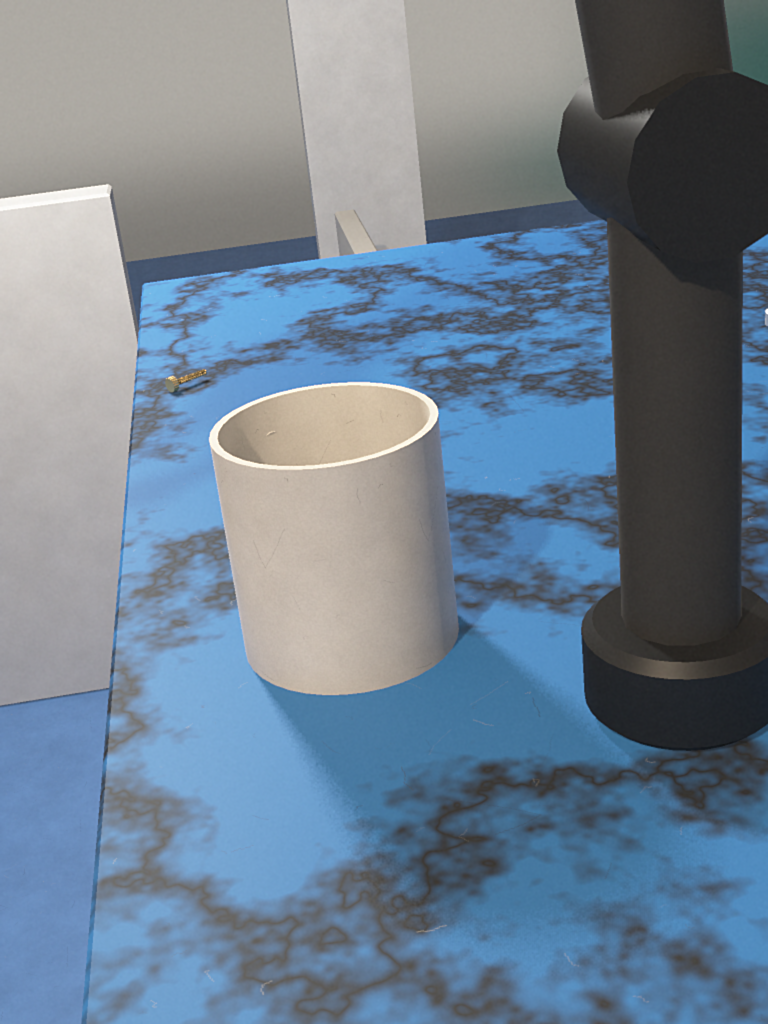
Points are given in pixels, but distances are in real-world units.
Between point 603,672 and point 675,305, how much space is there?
0.130 meters

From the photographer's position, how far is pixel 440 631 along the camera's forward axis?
53.1cm

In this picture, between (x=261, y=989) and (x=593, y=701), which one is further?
(x=593, y=701)

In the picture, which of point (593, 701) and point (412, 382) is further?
point (412, 382)

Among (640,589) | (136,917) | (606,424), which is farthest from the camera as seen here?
(606,424)

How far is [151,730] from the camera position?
0.512 m

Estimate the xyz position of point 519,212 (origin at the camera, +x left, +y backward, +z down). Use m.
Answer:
(-0.480, -4.871, -1.061)

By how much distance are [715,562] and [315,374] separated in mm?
449

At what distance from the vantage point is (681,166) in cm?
38.3

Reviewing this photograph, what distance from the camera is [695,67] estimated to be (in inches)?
15.03

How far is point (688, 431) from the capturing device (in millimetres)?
427

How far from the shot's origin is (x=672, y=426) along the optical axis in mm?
427

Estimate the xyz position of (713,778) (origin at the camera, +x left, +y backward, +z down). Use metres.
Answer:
(-0.108, -0.450, 0.087)

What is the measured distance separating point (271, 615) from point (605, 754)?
0.134m

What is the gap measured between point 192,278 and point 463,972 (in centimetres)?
80.6

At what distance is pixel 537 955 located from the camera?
0.386 metres

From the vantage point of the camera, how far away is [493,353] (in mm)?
859
